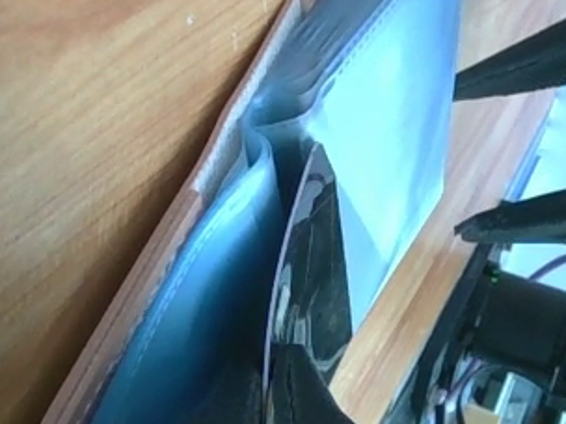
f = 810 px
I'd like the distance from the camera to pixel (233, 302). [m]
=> 0.131 metres
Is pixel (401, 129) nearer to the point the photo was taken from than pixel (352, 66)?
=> no
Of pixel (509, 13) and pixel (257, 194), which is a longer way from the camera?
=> pixel (509, 13)
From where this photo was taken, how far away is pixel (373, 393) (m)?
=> 0.344 metres
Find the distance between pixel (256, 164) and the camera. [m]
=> 0.126 metres
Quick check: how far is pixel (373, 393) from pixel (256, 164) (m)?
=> 0.238 metres
